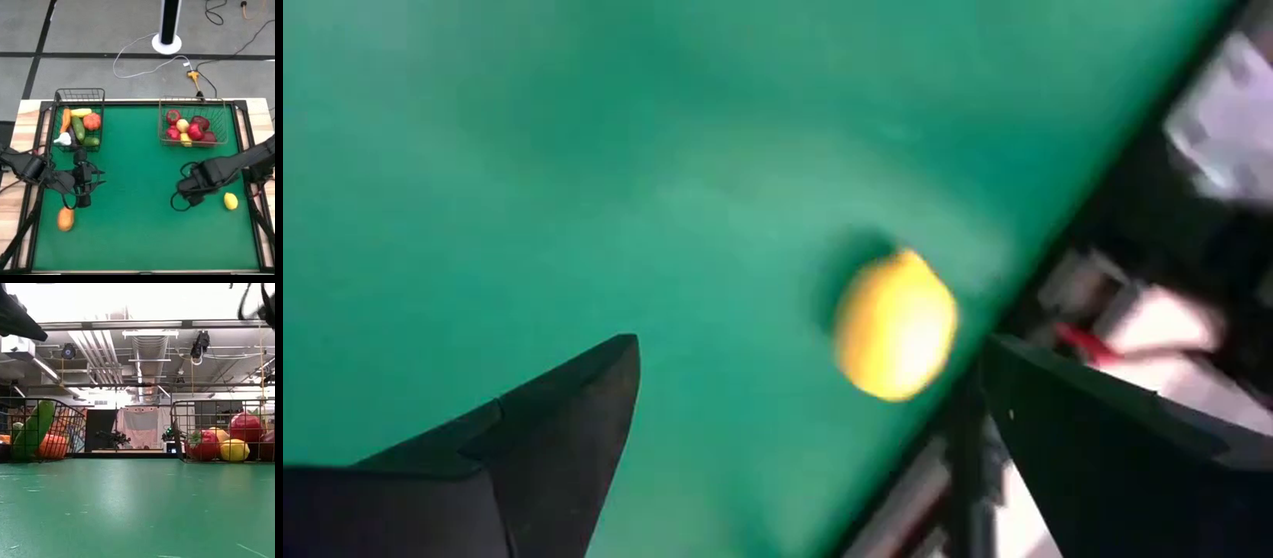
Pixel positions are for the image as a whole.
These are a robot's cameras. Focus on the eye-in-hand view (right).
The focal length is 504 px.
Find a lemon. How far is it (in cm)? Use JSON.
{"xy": [892, 324], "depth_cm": 21.8}
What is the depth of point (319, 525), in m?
0.039
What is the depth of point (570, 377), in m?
0.082
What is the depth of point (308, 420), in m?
0.225
